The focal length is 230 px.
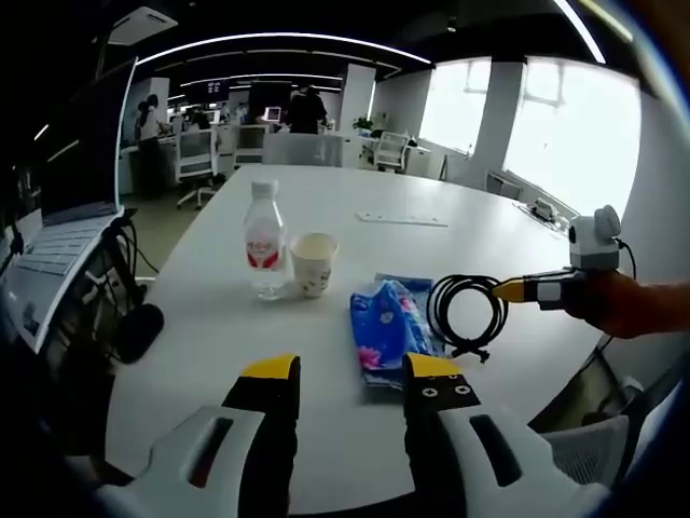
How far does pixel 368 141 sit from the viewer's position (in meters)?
3.233

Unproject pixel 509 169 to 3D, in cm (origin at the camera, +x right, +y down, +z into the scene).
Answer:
(204.3, -113.2, 228.3)

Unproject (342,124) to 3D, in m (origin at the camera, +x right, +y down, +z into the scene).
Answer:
(-0.248, -3.449, 5.228)

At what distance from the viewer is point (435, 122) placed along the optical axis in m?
3.670

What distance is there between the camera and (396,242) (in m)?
0.518

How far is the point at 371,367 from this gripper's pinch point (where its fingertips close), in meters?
0.125

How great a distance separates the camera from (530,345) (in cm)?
29.3

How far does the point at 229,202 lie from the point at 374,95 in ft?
23.238

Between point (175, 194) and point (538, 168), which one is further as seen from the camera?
point (175, 194)

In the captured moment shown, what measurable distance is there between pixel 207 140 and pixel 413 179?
209.9 centimetres

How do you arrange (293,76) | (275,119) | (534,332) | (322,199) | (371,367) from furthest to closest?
(293,76) > (275,119) > (322,199) > (534,332) > (371,367)

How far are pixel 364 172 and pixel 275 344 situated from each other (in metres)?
0.976

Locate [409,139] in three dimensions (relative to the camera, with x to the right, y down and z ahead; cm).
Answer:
(87.8, -180.1, 309.4)

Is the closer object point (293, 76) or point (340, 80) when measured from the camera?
point (293, 76)

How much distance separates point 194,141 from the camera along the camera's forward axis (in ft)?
5.632

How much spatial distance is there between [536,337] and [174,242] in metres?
2.348

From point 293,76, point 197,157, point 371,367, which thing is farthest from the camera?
point 293,76

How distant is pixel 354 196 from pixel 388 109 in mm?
6018

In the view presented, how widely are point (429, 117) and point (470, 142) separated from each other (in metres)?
1.363

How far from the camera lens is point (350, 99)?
4.886m

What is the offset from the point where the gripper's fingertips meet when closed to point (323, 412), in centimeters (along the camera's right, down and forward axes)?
(-2.7, 11.2, 7.4)

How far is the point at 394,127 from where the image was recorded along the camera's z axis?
16.796 ft

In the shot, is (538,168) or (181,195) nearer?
(538,168)

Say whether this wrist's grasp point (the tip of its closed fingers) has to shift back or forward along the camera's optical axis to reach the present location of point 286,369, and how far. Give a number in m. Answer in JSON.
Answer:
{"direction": "back", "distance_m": 0.031}

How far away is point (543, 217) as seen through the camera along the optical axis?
3.938ft

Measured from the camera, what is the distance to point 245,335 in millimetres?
261

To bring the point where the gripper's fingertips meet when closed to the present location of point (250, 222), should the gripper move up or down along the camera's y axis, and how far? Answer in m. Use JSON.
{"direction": "up", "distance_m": 0.092}
